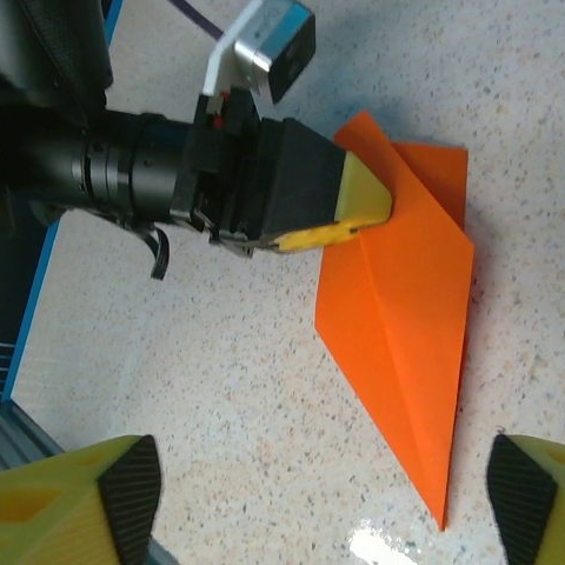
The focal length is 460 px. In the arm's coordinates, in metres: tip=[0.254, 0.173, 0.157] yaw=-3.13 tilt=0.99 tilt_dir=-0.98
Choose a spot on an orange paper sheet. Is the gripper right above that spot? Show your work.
Orange paper sheet: pixel (394, 283)
Spot straight below the gripper: (539, 446)
Gap right in the image: about -0.055 m
Gap up in the image: about 0.083 m
Image right, in the arm's axes = (cos(yaw), sin(yaw)) = (cos(-3.13), sin(-3.13)) = (-1.000, -0.012)
Image up, in the arm's axes = (-sin(yaw), cos(yaw)) = (0.012, -1.000)
Move = gap right * image right + gap up * image up = -0.055 * (-1.000, -0.012) + 0.083 * (0.012, -1.000) = (0.056, -0.082) m
Target = tip + move = (0.254, 0.173) + (0.056, -0.082) = (0.310, 0.091) m
Length of the move = sqrt(0.056^2 + (-0.082)^2) = 0.099 m
Lined up (within 0.02 m)? 0.099 >= 0.02, so no
